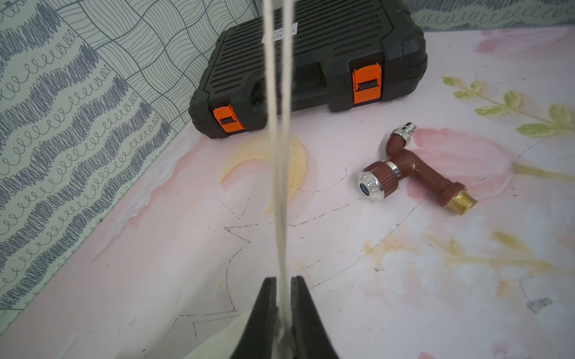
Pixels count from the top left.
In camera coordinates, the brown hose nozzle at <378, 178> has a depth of 214 millimetres.
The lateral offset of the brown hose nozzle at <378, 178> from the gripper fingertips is 100 millimetres to the right.
